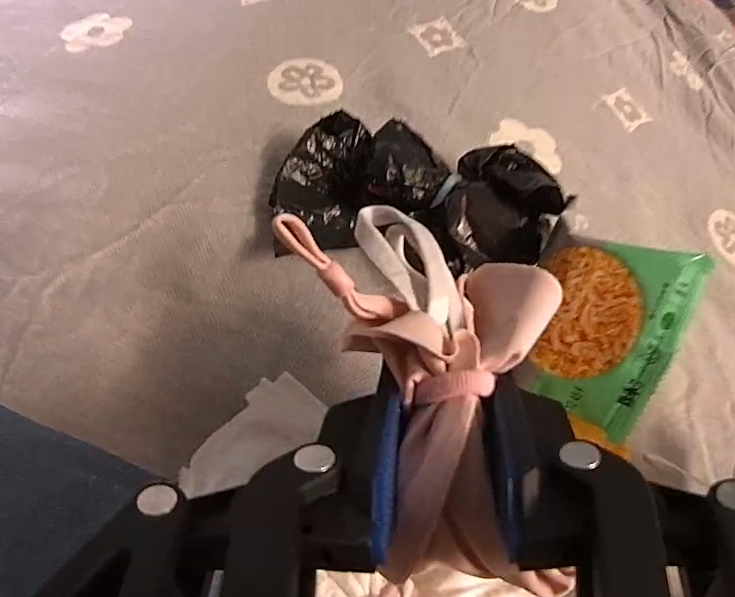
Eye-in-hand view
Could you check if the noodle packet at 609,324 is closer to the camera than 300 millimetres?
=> Yes.
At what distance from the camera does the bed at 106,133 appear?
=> Around 22.6 centimetres.
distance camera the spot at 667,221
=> Around 27.4 centimetres.
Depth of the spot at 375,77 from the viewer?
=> Around 28.8 centimetres.
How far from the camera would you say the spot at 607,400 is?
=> Around 17.2 centimetres.
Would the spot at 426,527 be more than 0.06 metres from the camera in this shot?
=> Yes.
